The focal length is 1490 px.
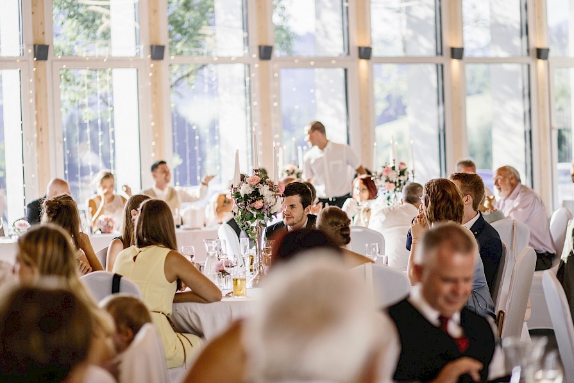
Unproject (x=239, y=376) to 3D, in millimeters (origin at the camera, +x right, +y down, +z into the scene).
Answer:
(-110, 431, 3460)

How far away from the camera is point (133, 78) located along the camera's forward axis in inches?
765

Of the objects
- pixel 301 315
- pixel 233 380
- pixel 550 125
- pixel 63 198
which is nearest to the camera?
pixel 301 315

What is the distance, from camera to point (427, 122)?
21.5m

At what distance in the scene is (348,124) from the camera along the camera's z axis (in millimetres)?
20863

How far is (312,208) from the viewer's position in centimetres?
1158

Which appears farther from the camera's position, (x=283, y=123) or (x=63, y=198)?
(x=283, y=123)

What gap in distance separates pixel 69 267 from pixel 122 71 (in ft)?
46.0

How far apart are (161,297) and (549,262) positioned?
6.40 meters

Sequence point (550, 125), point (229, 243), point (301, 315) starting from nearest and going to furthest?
point (301, 315), point (229, 243), point (550, 125)

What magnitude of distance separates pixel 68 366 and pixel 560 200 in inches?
769

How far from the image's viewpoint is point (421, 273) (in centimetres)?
469

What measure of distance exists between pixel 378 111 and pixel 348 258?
546 inches

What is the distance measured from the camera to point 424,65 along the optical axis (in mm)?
21439

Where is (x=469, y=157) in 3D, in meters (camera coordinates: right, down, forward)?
(2.65, -0.49, 21.54)

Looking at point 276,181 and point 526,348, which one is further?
point 276,181

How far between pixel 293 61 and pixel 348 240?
1240 cm

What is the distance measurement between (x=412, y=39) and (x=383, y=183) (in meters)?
6.22

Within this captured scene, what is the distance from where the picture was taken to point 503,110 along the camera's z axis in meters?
22.0

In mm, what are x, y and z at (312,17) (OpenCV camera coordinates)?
(348, -2424, 20691)

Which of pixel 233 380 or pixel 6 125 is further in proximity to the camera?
pixel 6 125

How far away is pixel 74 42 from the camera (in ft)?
62.3

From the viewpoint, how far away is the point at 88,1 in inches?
745
